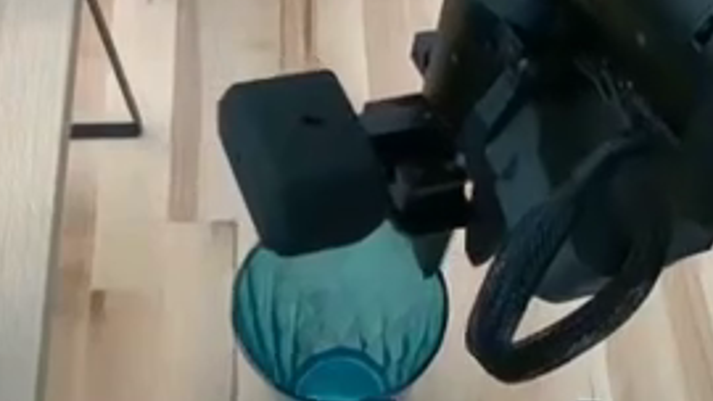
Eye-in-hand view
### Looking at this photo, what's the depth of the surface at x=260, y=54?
23.9 inches from the camera.

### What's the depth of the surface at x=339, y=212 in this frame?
I'd estimate 10.5 inches.

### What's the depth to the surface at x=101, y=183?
The depth is 21.9 inches.

